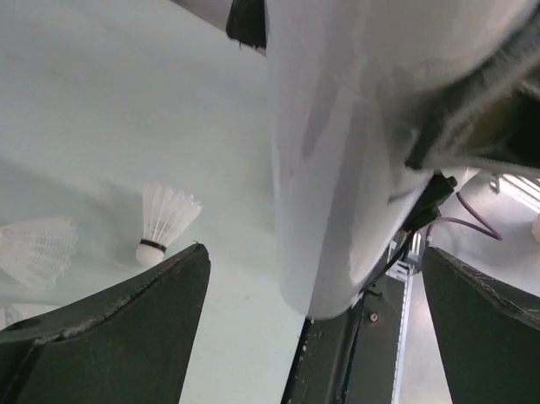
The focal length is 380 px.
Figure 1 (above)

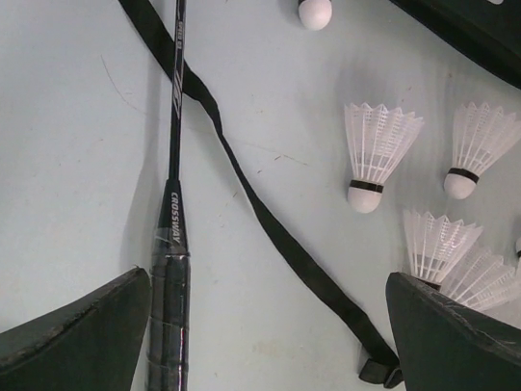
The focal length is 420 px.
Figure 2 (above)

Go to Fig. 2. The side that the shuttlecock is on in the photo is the right.
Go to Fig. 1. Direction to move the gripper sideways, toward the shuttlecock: left.
